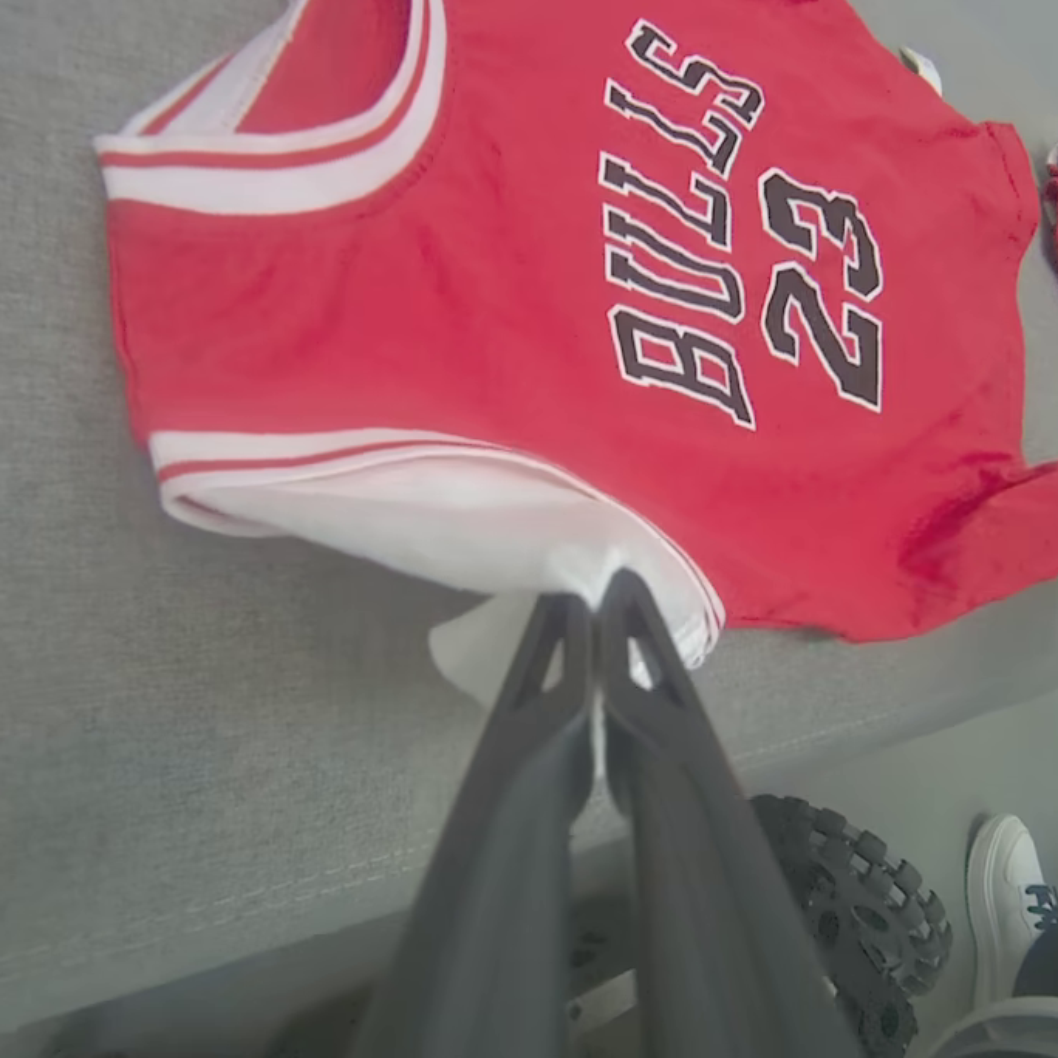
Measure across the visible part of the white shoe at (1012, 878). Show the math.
Real span ~ 18.2 cm
Edge pixels: (1007, 815), (1020, 967)
Span in pixels = sqrt((1020 - 1007)**2 + (967 - 815)**2) = 153 px
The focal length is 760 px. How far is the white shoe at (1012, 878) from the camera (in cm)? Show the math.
Distance = focal length * real span / span in pixels = 760 * 18.2 / 153 = 90.4 cm
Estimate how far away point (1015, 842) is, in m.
0.95
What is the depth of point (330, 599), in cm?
18.2
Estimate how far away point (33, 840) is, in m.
0.14
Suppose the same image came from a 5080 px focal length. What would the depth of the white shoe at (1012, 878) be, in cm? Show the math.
Distance = focal length * real span / span in pixels = 5080 * 18.2 / 153 = 604.3 cm
